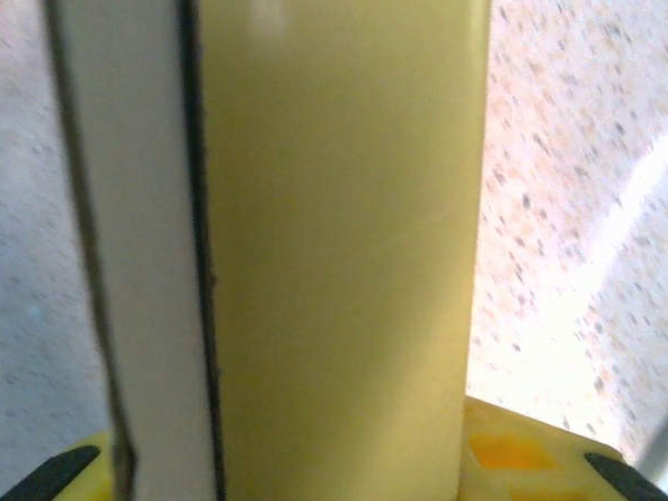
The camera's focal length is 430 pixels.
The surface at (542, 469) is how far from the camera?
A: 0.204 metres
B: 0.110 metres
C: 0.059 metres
C
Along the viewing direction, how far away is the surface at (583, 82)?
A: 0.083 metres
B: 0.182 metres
B
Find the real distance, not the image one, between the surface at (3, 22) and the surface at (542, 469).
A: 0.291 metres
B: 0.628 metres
A
